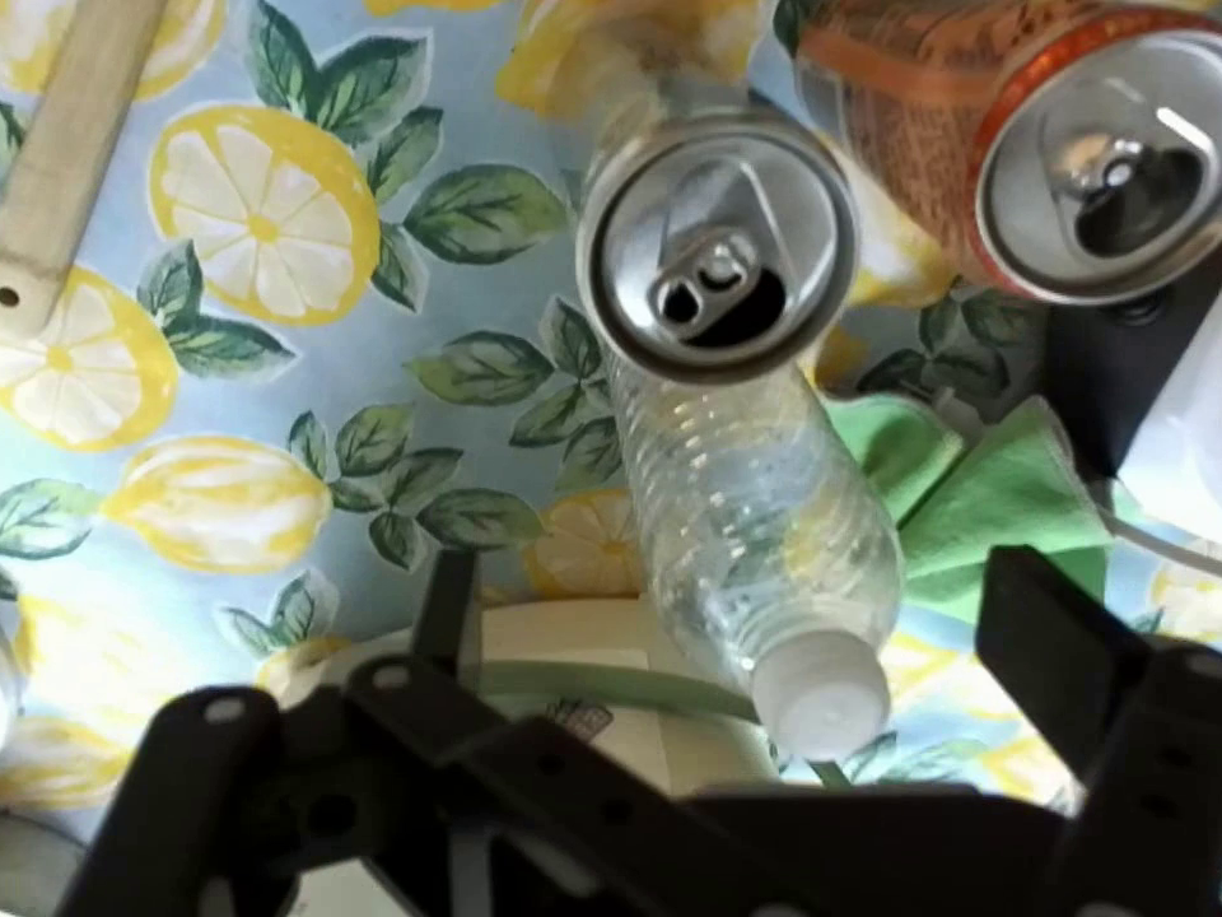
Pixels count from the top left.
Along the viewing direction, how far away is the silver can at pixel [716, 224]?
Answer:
179 millimeters
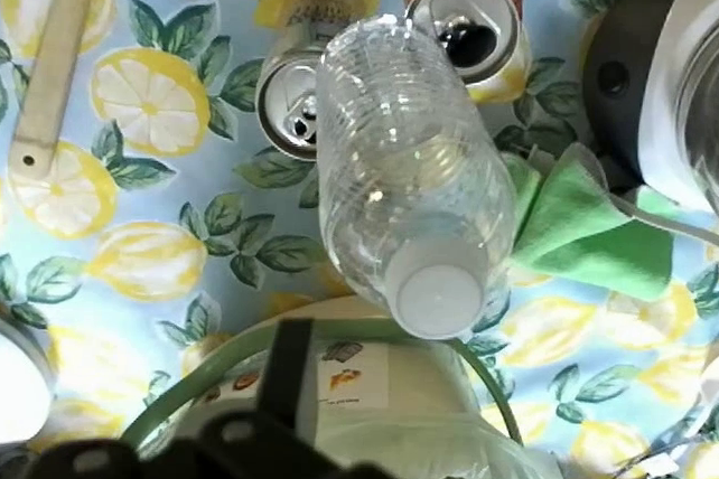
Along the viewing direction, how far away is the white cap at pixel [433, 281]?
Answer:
218 millimeters
